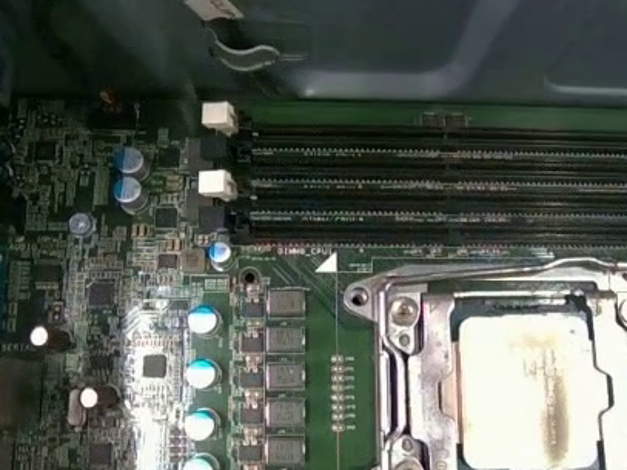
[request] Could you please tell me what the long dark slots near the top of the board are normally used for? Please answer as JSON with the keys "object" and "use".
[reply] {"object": "memory slots", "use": "holding RAM modules and connecting them to the motherboard"}
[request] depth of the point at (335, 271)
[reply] 18.5 cm
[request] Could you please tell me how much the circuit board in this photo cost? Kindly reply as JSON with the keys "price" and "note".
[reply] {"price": null, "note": "I'm sorry, but the price of the circuit board can't be told from the photo."}
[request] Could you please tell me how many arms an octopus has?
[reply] An octopus has eight arms.
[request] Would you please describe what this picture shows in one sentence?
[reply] The picture shows a green computer motherboard seen from above, with a processor in a metal frame at the lower right, long dark memory slots above it, and many small electronic components on the left.
